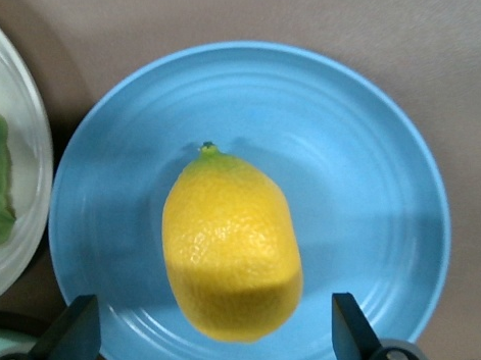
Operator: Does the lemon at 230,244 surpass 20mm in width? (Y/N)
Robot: Y
